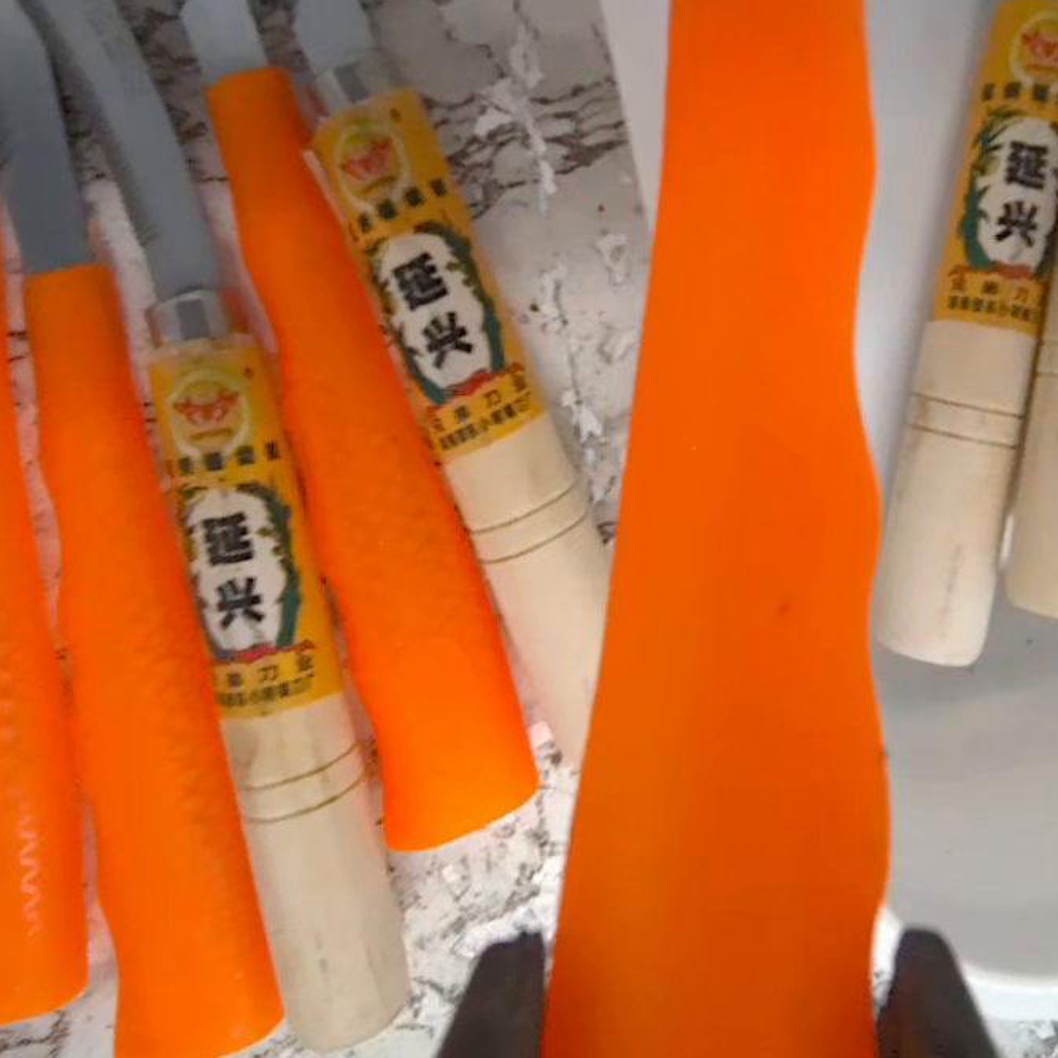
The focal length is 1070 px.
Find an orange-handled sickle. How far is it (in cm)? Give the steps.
Pixel: (429, 668)
Edge pixels: (281, 70), (469, 833)
Span in pixels = sqrt((469 - 281)**2 + (833 - 70)**2) = 786 px
Actual span ~ 14.5 cm
Depth = focal length * actual span / span in pixels = 1070 * 14.5 / 786 = 19.7 cm
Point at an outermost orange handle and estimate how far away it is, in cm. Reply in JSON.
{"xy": [175, 880], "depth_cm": 20.4}
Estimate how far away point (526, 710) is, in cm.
23.1
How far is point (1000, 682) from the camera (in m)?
0.251
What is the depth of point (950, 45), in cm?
23.2
